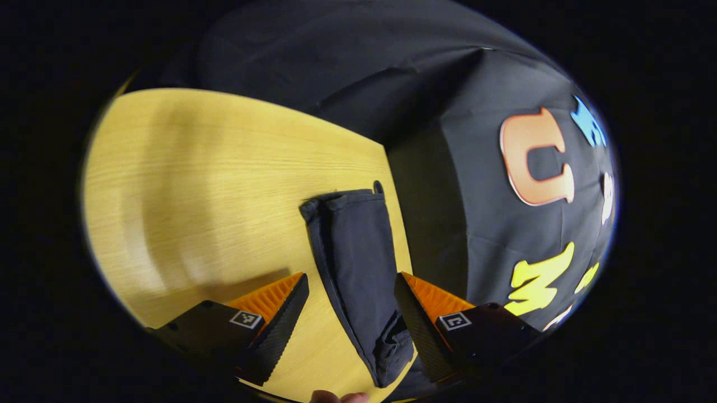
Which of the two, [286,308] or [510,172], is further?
[510,172]

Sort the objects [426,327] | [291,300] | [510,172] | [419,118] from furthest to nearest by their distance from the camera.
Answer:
[419,118]
[510,172]
[291,300]
[426,327]

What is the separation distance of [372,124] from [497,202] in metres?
0.46

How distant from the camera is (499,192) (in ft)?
1.19

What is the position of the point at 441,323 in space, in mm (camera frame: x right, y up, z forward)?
(40, -65, 61)

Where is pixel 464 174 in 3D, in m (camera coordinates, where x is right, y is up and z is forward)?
(0.278, 0.088, 0.403)

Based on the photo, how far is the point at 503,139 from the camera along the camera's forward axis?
1.076 ft

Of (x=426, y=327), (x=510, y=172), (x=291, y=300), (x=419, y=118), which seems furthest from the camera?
(x=419, y=118)

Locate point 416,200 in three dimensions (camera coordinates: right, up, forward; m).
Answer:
(0.169, 0.013, 0.501)

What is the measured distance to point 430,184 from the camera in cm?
46.3

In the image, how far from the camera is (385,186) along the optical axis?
460mm

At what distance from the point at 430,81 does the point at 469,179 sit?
0.35m

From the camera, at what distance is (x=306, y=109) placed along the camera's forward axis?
1.641 ft

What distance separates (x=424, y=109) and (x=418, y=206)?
0.33m

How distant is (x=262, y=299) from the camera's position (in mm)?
86

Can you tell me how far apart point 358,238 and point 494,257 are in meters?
0.44

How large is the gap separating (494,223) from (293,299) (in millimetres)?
501

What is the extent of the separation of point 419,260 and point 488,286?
0.26 metres

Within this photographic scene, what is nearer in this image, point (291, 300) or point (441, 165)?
point (291, 300)

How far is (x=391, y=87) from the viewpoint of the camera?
432 millimetres

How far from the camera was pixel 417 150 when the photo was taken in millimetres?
467

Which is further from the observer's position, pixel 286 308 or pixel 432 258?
pixel 432 258

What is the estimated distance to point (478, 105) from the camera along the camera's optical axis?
0.34m
